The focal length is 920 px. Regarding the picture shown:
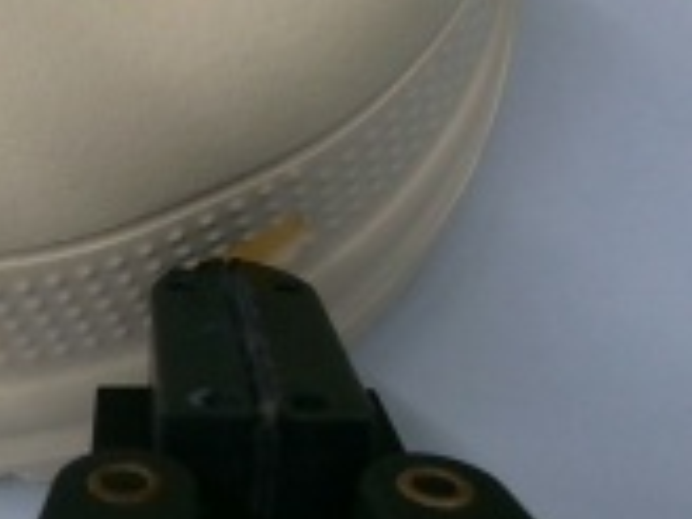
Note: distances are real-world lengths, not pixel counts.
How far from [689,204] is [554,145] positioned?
0.022 m

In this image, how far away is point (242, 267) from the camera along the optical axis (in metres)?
0.095

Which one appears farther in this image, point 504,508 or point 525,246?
point 525,246

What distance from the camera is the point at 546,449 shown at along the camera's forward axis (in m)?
0.136

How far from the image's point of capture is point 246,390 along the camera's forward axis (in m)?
0.078

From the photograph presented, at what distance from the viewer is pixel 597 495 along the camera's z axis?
13.4cm

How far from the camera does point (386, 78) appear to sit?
3.77 inches

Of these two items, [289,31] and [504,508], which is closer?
[504,508]

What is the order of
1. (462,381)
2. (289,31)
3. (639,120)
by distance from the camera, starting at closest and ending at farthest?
(289,31), (462,381), (639,120)

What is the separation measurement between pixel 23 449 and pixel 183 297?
2.6cm

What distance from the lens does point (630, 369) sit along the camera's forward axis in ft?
0.471

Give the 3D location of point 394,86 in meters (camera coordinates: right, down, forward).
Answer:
(0.004, -0.018, 0.097)

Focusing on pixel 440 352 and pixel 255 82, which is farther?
pixel 440 352

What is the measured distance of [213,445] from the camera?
0.074m

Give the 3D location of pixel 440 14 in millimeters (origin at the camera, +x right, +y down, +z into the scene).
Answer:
(10, -28, 111)

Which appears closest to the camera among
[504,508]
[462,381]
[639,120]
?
[504,508]

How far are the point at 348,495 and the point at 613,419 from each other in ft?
0.238

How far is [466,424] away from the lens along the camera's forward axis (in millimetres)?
136

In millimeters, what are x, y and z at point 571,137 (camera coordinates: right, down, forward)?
(35, -20, 162)

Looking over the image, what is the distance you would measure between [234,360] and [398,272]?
5.5 centimetres

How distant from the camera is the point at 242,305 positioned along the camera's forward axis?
0.293 ft

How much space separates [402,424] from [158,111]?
6.7 centimetres
